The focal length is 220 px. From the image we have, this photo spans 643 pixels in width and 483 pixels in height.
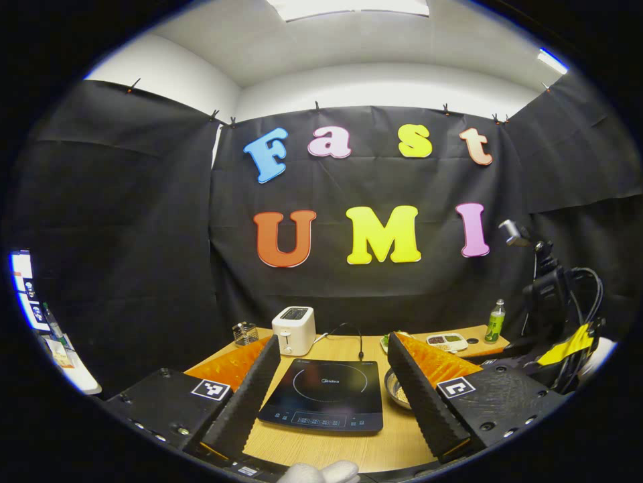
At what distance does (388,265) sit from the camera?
2.951 ft

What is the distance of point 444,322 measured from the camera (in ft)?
2.70

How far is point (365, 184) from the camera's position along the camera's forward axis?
0.94 meters

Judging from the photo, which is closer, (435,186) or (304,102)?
(435,186)

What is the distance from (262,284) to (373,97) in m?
1.42

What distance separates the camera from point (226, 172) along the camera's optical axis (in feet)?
3.31

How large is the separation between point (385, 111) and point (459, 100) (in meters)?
0.63

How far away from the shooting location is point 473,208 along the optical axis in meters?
0.83

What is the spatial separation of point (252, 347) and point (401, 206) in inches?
36.38

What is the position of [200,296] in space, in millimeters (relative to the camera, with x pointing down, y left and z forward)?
(281, 566, 852)

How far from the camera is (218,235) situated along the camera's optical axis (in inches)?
38.13

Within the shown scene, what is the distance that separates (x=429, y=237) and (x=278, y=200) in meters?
0.73

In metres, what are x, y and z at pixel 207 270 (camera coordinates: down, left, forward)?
(0.153, 0.547, 0.911)

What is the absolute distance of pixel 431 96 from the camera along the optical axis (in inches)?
38.18

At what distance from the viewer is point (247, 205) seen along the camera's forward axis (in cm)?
100.5

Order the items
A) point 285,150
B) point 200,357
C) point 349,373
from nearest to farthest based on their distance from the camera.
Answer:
point 349,373 → point 200,357 → point 285,150

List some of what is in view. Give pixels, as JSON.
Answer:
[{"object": "round shallow steel pot", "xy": [398, 389]}, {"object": "flat black glass induction cooktop", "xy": [326, 402]}]

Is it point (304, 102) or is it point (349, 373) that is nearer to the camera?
point (349, 373)
